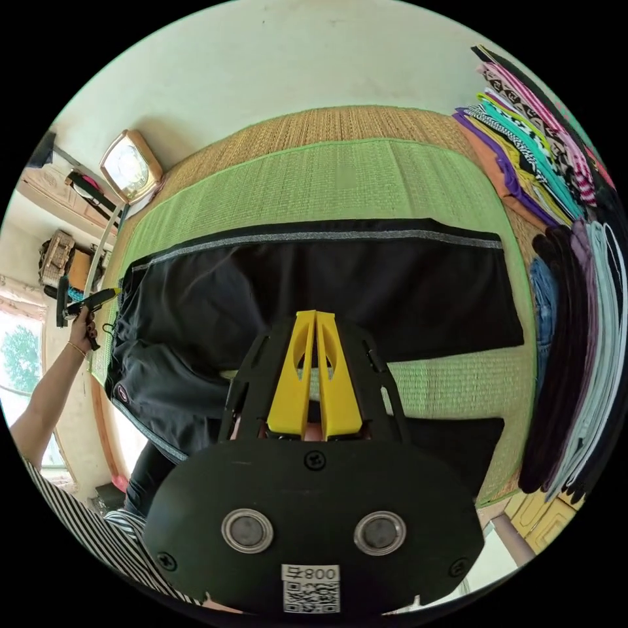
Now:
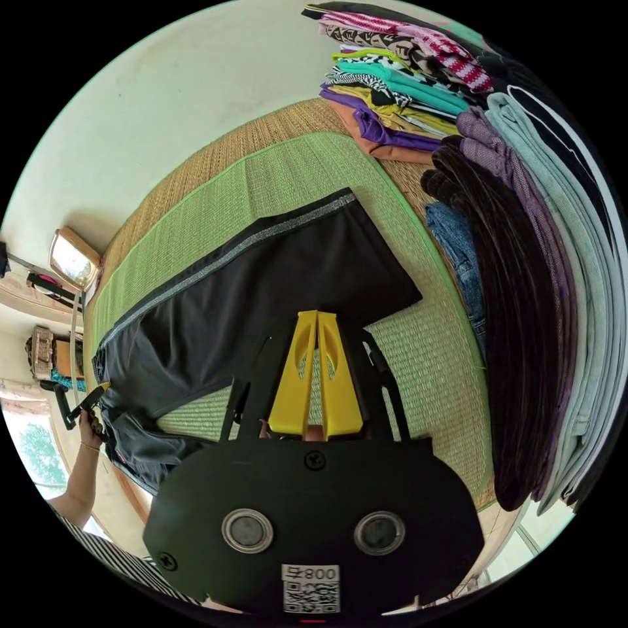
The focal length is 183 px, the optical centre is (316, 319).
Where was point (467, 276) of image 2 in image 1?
[546, 314]
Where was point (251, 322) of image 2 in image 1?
[404, 288]
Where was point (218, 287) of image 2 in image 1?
[367, 243]
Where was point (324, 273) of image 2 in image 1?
[468, 273]
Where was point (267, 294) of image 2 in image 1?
[423, 269]
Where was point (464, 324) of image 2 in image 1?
[533, 346]
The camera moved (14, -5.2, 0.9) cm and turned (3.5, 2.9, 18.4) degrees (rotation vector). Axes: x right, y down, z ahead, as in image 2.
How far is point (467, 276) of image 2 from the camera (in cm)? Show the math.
In image 1: (546, 314)
Lens distortion: too large to triangulate
Estimated depth ≈ 11.9 cm
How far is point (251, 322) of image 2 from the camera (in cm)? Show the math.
In image 1: (404, 288)
Lens distortion: too large to triangulate
Estimated depth ≈ 18.3 cm
